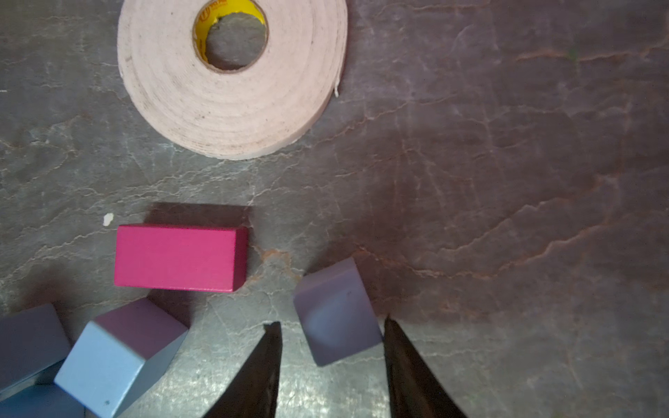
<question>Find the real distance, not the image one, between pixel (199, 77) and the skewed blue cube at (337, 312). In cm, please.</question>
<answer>~12.9 cm</answer>
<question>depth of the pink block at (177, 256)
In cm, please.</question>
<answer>~11.4 cm</answer>
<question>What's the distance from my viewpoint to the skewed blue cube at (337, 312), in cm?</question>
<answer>~9.7 cm</answer>
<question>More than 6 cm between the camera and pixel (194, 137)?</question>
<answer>yes</answer>
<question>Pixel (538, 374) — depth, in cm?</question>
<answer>~12.0 cm</answer>
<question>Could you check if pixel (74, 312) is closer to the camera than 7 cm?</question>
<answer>no</answer>
